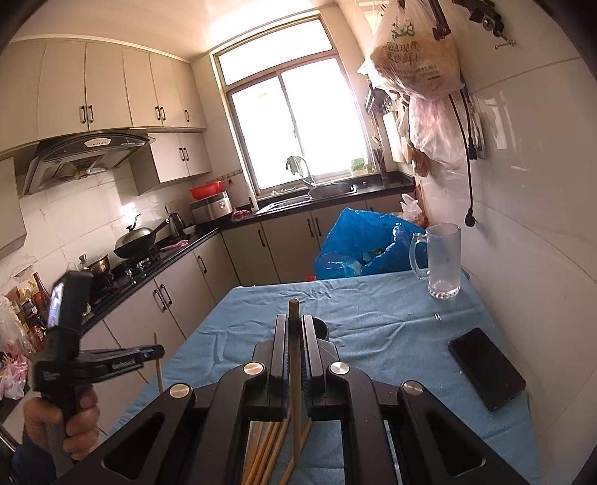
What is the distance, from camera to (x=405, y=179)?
1.55 meters

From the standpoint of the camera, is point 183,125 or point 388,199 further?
point 183,125

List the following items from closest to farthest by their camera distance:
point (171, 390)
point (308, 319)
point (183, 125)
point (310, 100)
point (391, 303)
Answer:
1. point (171, 390)
2. point (308, 319)
3. point (391, 303)
4. point (183, 125)
5. point (310, 100)

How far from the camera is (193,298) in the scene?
136.1cm

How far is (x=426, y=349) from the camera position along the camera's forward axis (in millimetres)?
338

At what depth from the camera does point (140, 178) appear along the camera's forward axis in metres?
1.54

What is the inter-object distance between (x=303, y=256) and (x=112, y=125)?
161.9cm

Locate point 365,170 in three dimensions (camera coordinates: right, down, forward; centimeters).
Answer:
(58.1, -62.7, 193.8)

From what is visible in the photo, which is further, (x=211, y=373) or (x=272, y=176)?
(x=272, y=176)

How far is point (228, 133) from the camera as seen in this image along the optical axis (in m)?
2.03

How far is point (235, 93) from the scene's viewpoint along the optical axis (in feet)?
6.50

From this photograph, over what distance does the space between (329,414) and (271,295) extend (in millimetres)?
618

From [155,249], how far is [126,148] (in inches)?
28.41

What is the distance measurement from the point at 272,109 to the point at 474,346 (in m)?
2.27

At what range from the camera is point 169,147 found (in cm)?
162.6

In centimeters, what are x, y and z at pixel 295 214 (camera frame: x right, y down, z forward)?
(-2.0, -19.0, 159.9)

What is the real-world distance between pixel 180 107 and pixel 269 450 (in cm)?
228.4

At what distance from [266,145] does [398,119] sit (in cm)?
136.6

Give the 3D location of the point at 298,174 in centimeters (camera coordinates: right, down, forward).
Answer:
(0.2, -54.3, 185.6)

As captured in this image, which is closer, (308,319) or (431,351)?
(308,319)

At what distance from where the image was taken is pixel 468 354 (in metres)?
0.28

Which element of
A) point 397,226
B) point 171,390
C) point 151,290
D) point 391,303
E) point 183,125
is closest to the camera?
point 171,390

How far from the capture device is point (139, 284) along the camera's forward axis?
0.99 metres
